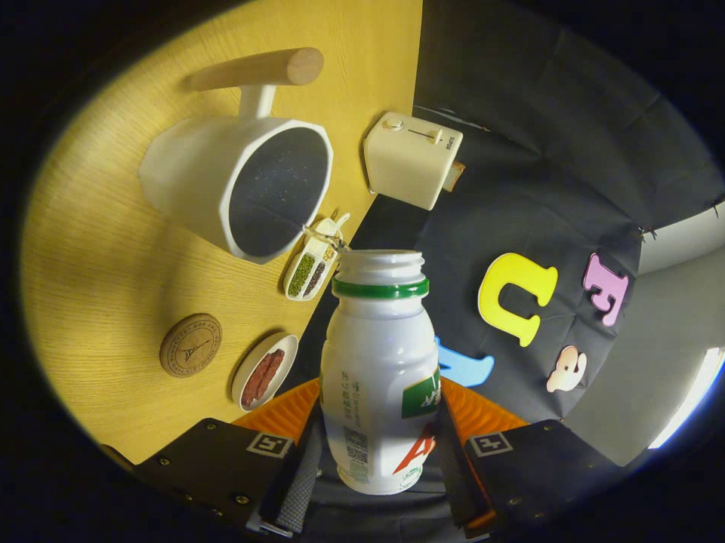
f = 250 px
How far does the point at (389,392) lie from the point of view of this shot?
80 mm
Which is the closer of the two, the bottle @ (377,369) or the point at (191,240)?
the bottle @ (377,369)
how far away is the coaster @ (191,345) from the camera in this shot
208 mm
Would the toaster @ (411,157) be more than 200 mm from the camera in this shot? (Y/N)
Y
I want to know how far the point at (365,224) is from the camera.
776 mm
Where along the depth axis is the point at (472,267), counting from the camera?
740 mm
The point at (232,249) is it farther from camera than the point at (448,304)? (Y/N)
N
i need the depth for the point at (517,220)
730 mm
